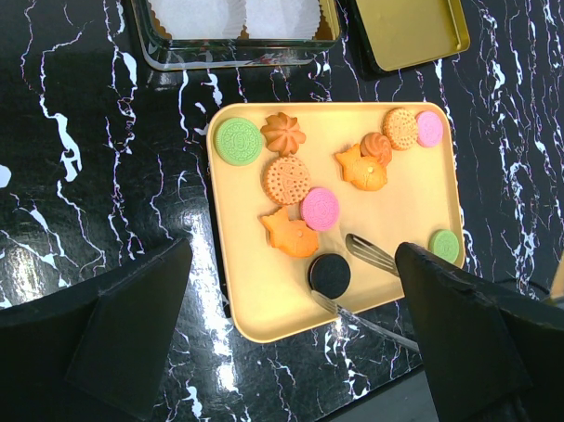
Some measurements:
Quick one: lateral offset from the jaws to the round orange cookie at 288,181?
left 0.9cm
Looking at the image, is the yellow tray at 273,306 situated on the gripper's left or right?
left
How far would the fingers have to move in a straight line to touch the pink cookie at 321,203?
22.0cm
